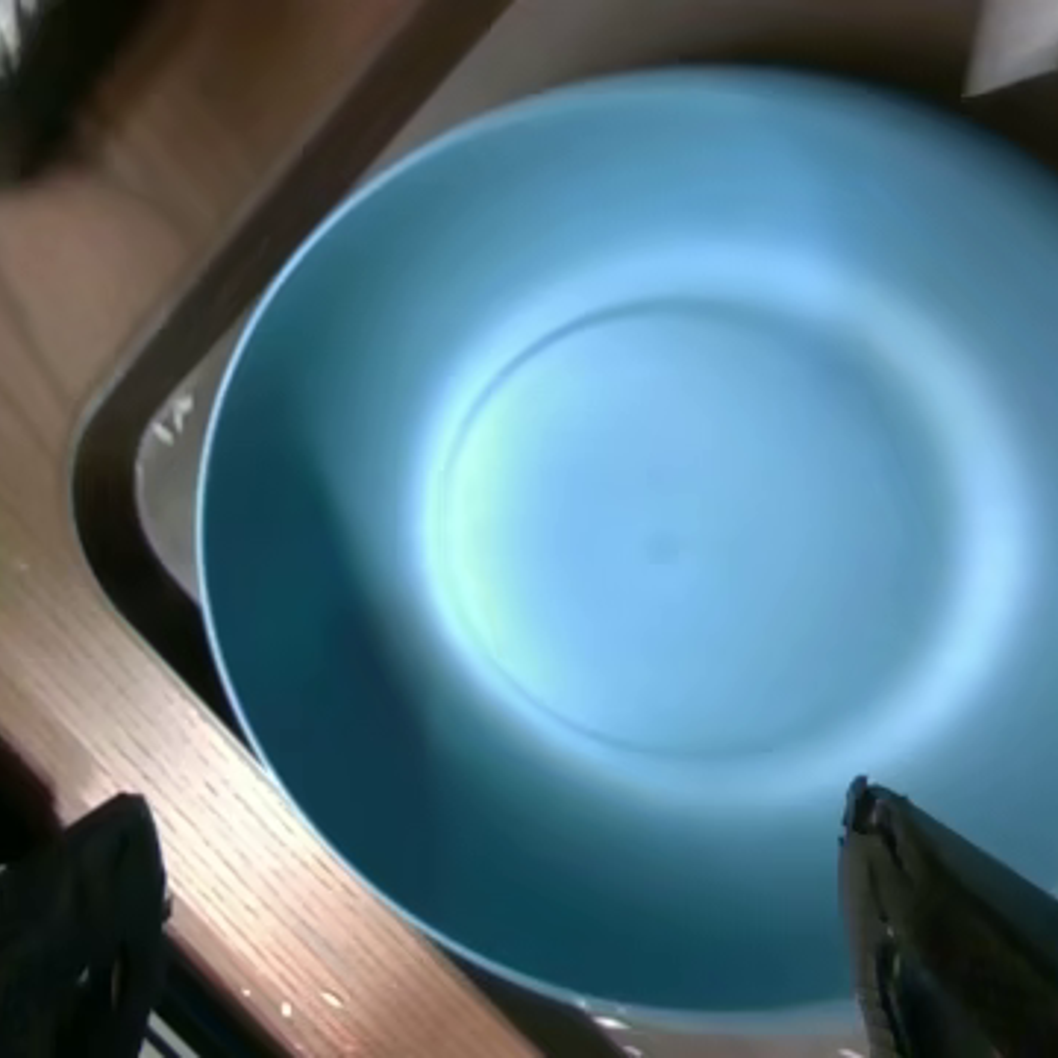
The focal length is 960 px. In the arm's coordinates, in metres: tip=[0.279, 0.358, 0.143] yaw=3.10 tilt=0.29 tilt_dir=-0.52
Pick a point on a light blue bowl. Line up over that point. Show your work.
Light blue bowl: pixel (736, 498)
Where the gripper would land: (640, 494)
Gap right in the image ~ 0.022 m
Gap up in the image ~ 0.001 m
Image right, in the arm's axes = (cos(yaw), sin(yaw)) = (cos(3.10), sin(3.10)) = (-0.999, 0.042)
Image up, in the arm's axes = (-sin(yaw), cos(yaw)) = (-0.042, -0.999)
Move = gap right * image right + gap up * image up = 0.022 * (-0.999, 0.042) + 0.001 * (-0.042, -0.999) = (-0.022, 0.000) m
New position = tip + move = (0.279, 0.358) + (-0.022, 0.000) = (0.257, 0.358) m
Length of the move = sqrt((-0.022)**2 + 0.000**2) = 0.022 m
Lined up already (within 0.02 m)? 0.022 >= 0.02, so no
